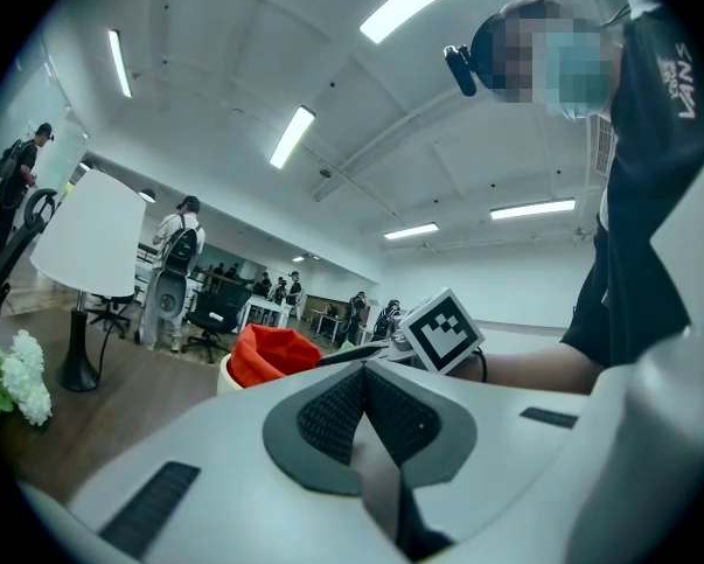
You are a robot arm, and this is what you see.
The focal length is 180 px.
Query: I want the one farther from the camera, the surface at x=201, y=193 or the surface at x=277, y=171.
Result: the surface at x=277, y=171
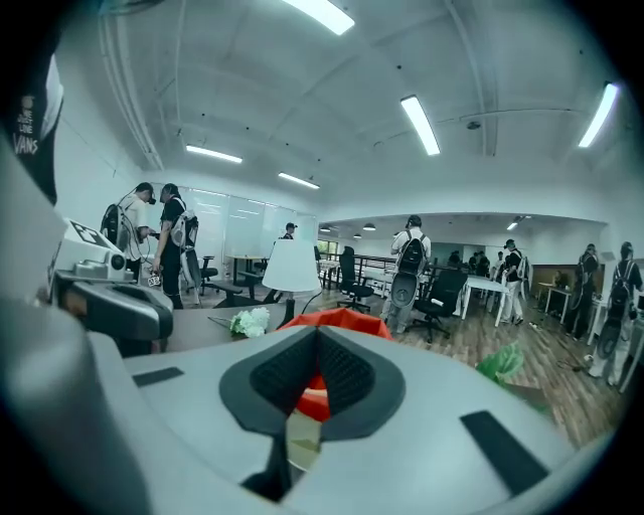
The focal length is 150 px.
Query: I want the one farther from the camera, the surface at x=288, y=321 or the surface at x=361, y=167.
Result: the surface at x=361, y=167
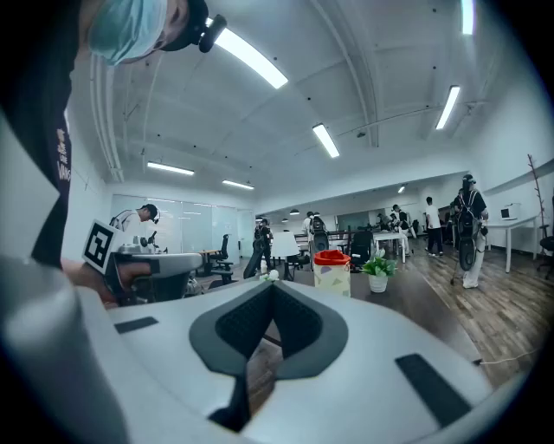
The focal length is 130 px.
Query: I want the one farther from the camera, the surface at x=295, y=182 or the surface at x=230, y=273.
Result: the surface at x=295, y=182
